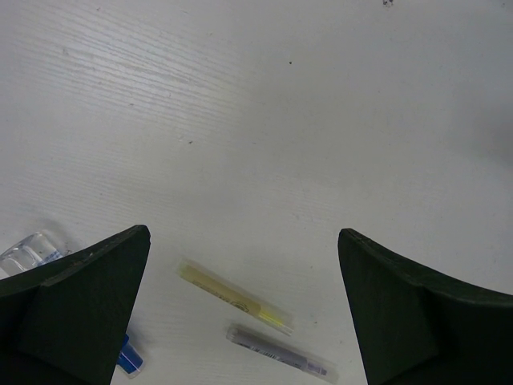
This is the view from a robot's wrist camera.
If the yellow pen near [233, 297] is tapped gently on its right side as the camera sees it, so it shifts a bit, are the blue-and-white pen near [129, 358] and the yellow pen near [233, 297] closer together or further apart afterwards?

Closer together.

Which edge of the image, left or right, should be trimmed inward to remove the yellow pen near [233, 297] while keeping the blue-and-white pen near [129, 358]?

Right.

